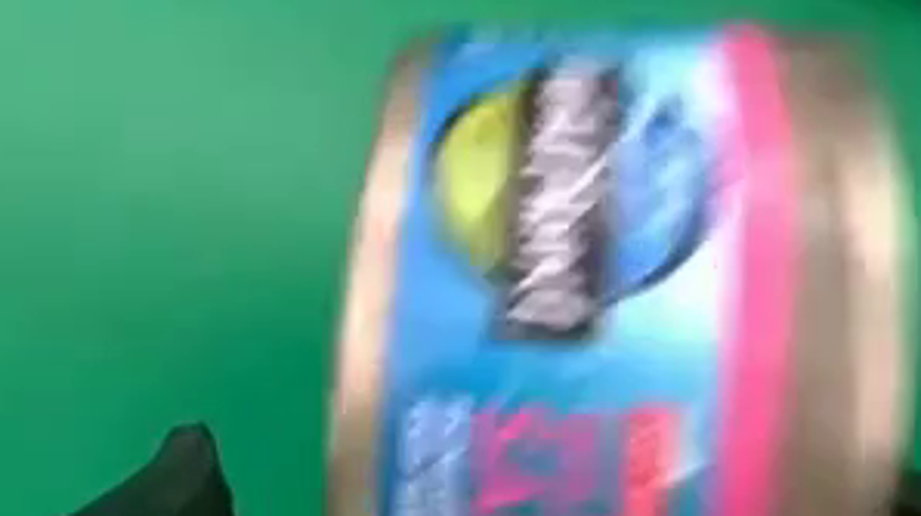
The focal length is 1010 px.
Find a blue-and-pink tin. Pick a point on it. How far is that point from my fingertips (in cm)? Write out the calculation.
Where the fingertips would meet: pixel (527, 480), depth ≈ 10.9 cm
Blue-and-pink tin: pixel (622, 393), depth ≈ 7.9 cm
Ahead = object depth - fingertip depth = 7.9 - 10.9 = -3.0 cm
Right of the fingertips ≈ 0.5 cm
Down from the fingertips ≈ -1.2 cm
Straight-line distance = √(ahead² + right² + down²) = √((-3.0)² + 0.5² + (-1.2)²) = 3.3 cm
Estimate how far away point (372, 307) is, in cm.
8.3
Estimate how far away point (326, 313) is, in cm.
16.1
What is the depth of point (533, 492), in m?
0.080
